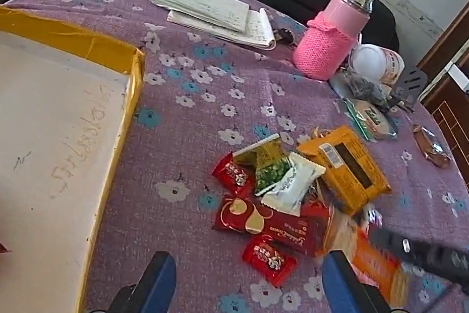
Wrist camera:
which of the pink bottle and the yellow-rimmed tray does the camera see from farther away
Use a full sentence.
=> In this photo, of the pink bottle and the yellow-rimmed tray, the more distant one is the pink bottle.
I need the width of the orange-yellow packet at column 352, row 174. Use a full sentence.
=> The real-world width of the orange-yellow packet at column 352, row 174 is close to 8.9 cm.
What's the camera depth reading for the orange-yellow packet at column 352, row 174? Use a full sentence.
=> The distance from the camera to the orange-yellow packet at column 352, row 174 is 33.0 cm.
